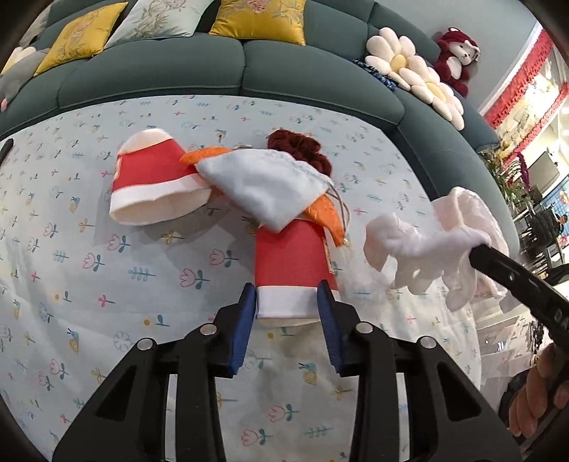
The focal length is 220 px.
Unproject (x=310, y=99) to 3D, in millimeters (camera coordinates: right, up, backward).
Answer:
(88, 452, -650)

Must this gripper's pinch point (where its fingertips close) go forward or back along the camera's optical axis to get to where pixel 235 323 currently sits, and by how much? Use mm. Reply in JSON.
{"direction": "back", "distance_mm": 46}

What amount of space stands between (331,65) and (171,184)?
0.86 m

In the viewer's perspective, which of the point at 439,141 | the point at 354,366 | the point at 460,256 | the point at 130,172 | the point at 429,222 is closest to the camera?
the point at 354,366

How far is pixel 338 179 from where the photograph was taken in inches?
10.41

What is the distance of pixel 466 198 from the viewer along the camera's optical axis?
0.37 meters

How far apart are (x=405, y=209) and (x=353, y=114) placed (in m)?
0.62

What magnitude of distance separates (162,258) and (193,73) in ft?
2.08

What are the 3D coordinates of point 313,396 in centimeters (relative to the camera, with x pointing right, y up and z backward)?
(2.3, -13.1, -13.7)

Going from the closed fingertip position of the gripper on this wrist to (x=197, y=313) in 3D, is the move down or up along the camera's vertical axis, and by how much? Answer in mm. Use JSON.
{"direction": "down", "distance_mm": 27}

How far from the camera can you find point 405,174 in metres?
0.33

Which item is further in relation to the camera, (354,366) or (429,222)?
(429,222)

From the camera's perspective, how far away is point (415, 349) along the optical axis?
0.209 feet

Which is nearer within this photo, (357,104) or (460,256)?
(460,256)

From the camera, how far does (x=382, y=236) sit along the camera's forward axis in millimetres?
137

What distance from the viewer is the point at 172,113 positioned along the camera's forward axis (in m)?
0.25

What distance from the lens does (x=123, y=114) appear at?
222 mm

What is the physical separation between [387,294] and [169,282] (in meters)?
0.21

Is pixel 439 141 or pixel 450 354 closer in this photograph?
pixel 450 354

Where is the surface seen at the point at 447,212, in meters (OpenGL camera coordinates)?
(0.282, 0.032, -0.303)

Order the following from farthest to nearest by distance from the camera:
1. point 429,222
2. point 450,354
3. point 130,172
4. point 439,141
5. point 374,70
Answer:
point 374,70 > point 439,141 > point 429,222 > point 450,354 > point 130,172

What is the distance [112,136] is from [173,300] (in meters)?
0.23

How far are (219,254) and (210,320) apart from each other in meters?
0.06

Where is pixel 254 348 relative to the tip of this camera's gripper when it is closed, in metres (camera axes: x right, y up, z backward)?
(-0.023, -0.053, -0.016)

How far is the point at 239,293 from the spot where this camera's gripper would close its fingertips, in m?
0.05

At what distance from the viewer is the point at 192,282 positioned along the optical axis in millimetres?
158

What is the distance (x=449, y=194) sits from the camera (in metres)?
0.33
